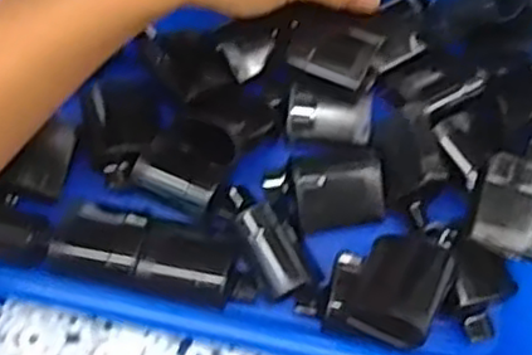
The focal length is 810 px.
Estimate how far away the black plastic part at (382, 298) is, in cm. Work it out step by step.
Opposite edges: (334, 261), (444, 299)
True span ~ 5.2 cm
Span in pixels = sqrt((444 - 334)**2 + (299 - 261)**2) = 116 px
Distance = focal length * true span / span in pixels = 810 * 5.2 / 116 = 36.3 cm
